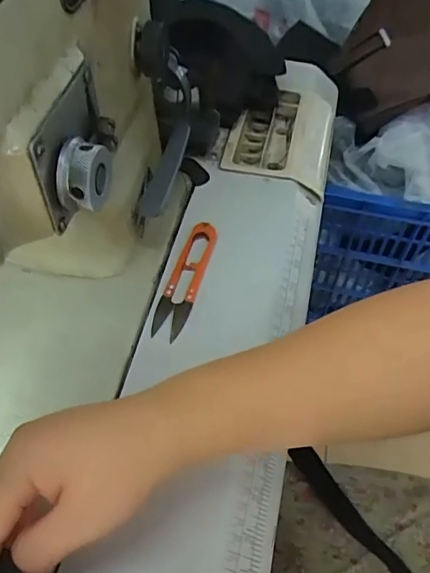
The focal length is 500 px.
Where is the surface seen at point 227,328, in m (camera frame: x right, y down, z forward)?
(0.009, 0.034, 0.386)

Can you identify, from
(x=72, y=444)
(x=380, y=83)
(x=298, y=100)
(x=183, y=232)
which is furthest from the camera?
(x=380, y=83)

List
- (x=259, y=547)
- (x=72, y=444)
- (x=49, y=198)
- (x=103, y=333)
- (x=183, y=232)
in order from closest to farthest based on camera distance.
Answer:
1. (x=72, y=444)
2. (x=49, y=198)
3. (x=259, y=547)
4. (x=103, y=333)
5. (x=183, y=232)

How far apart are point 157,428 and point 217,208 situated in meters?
0.251

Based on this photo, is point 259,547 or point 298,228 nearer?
point 259,547

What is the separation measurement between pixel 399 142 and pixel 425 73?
0.114m

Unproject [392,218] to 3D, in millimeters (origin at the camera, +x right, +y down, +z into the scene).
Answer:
(237, -89, 690)

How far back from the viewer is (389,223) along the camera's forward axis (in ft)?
2.301

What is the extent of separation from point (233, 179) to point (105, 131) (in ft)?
0.651

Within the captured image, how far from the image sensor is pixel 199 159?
49.7 cm

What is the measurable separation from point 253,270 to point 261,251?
2.5 cm

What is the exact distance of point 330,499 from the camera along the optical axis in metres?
0.440

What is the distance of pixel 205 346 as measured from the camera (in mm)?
378

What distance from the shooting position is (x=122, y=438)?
235mm

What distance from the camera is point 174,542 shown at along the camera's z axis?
28.4cm

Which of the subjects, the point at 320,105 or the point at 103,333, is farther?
the point at 320,105

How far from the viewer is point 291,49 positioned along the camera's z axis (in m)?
0.823

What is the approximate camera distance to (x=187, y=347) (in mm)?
375

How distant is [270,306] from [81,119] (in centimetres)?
19.8

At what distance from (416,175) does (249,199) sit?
30.9 cm

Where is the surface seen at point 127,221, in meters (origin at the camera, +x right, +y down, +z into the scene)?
(-0.072, -0.052, 0.413)

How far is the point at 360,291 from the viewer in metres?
0.814

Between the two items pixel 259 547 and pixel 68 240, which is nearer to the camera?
pixel 259 547
